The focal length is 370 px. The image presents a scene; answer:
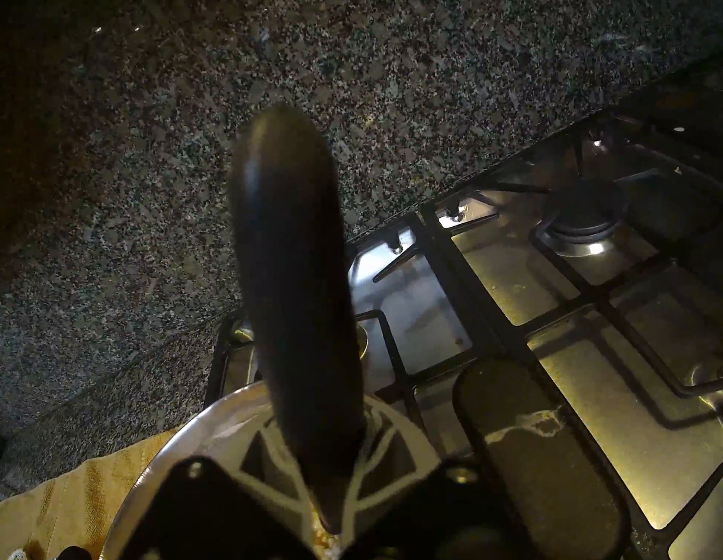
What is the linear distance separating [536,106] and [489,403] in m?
0.489

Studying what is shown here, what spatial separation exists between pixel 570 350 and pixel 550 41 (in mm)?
399

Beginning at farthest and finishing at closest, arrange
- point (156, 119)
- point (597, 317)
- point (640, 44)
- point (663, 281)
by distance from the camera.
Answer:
point (640, 44) > point (156, 119) > point (597, 317) > point (663, 281)

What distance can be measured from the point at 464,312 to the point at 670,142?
0.294 metres

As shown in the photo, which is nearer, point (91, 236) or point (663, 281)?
point (663, 281)

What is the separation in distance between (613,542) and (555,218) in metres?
0.322

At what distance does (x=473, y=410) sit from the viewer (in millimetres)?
132

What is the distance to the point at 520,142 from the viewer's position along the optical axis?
509 mm

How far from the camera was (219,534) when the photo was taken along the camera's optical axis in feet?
0.190

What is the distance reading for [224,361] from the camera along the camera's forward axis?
1.444ft

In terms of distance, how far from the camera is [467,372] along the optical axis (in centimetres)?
14.3

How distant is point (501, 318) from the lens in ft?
0.956

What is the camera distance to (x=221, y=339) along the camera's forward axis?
1.553 ft

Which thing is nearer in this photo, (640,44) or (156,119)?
(156,119)

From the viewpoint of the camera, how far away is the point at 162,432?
0.432 metres

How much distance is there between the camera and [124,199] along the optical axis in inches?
17.54

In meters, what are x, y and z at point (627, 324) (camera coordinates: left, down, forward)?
(-0.181, 0.029, 0.235)

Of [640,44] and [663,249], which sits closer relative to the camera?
[663,249]

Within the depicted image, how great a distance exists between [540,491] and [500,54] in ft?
1.626

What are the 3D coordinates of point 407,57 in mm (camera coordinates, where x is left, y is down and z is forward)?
(-57, -265, 422)

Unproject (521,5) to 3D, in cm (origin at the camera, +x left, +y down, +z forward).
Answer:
(-19.9, -33.5, 40.6)

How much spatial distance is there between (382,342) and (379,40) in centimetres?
34.2

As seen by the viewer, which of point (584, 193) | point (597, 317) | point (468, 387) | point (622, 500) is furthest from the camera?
point (584, 193)
